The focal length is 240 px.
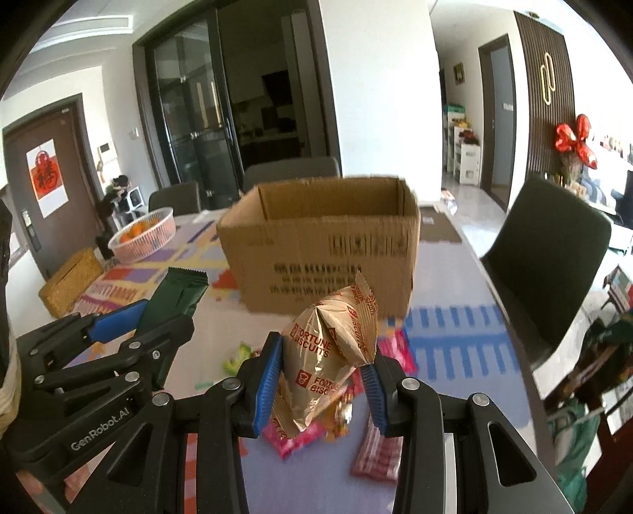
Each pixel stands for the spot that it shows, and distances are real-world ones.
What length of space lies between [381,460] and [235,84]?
4.211m

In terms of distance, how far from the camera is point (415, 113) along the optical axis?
3.474ft

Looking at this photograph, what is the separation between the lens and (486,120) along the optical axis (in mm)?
2224

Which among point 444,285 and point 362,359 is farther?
point 444,285

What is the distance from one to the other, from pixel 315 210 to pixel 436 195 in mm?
1242

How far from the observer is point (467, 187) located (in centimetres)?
285.0

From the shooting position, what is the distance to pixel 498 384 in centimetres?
20.5

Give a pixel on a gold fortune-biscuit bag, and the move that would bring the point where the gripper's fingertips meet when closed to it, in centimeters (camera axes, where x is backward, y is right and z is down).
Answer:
(328, 352), offset (2.7, 0.3, -0.2)

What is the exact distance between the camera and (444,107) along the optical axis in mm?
2889

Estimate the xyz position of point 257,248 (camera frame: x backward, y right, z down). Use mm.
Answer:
(-274, -72, -28)

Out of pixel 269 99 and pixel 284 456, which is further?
pixel 269 99

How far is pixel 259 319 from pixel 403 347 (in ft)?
0.682

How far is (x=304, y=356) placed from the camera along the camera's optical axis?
0.329 feet

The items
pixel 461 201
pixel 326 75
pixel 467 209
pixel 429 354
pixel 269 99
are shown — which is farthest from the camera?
pixel 269 99

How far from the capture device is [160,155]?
1.577 meters

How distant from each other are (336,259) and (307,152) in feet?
5.168

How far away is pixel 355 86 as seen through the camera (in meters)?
1.034

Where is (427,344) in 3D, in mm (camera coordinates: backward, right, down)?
(-273, 134, 90)
